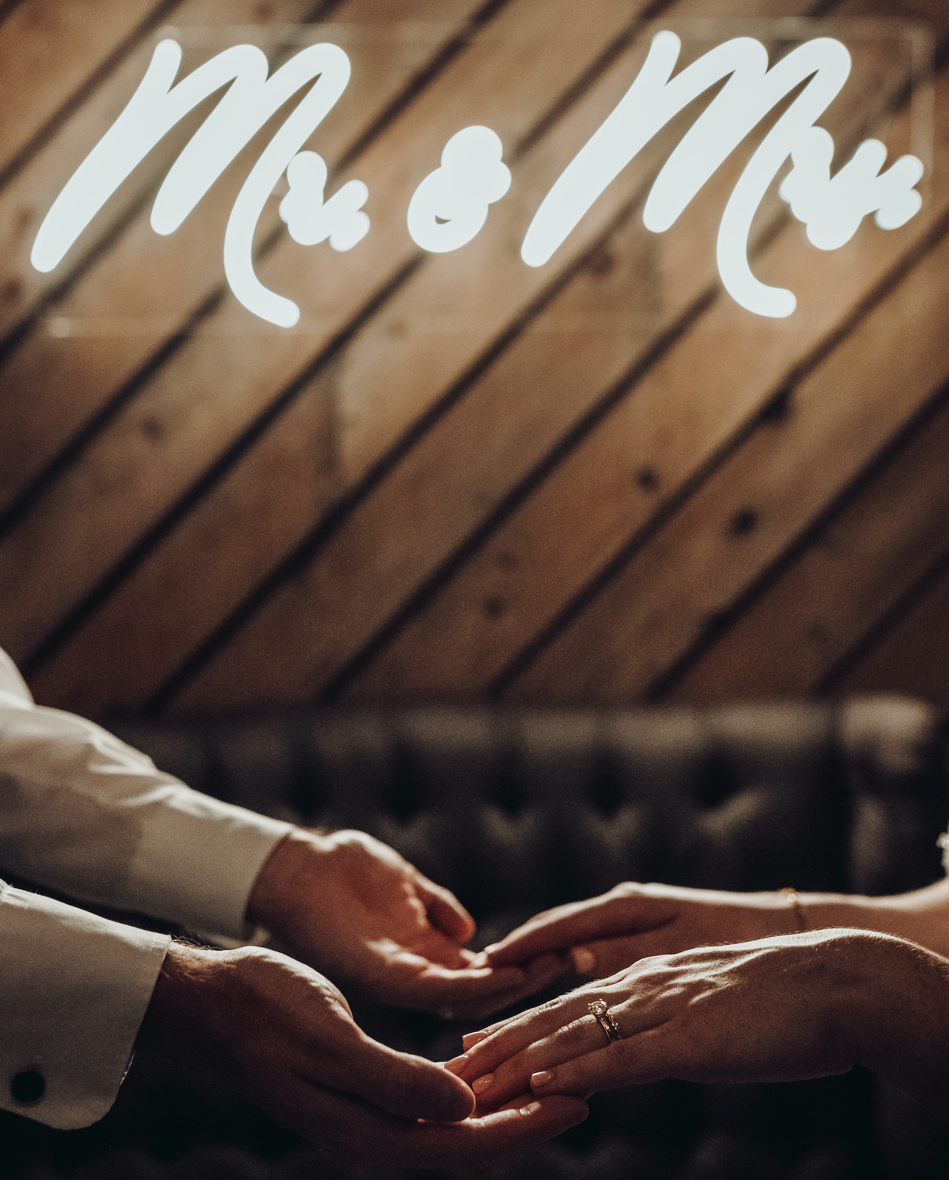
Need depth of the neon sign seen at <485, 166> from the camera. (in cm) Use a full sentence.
From the lens, the neon sign seen at <485, 166> is about 136.6 centimetres away.

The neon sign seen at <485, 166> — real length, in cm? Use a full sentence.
From one end to the other, the neon sign seen at <485, 166> is roughly 83.0 centimetres.

